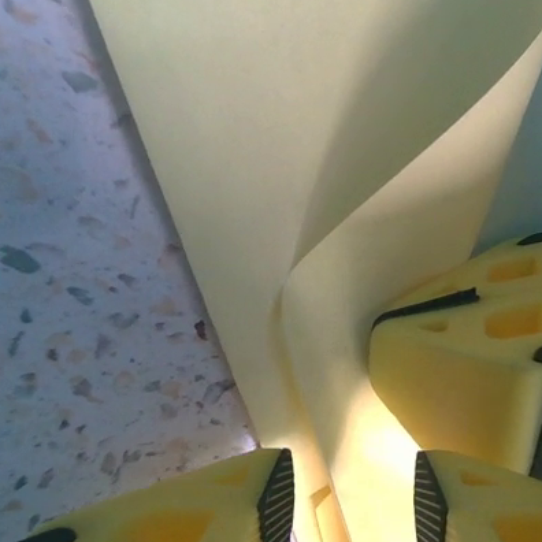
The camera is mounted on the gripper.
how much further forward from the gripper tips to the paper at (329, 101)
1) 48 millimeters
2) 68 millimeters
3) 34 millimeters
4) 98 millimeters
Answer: 3) 34 millimeters
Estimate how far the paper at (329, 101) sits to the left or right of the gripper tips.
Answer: Left: 5 millimeters
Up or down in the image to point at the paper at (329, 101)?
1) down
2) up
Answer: 2) up
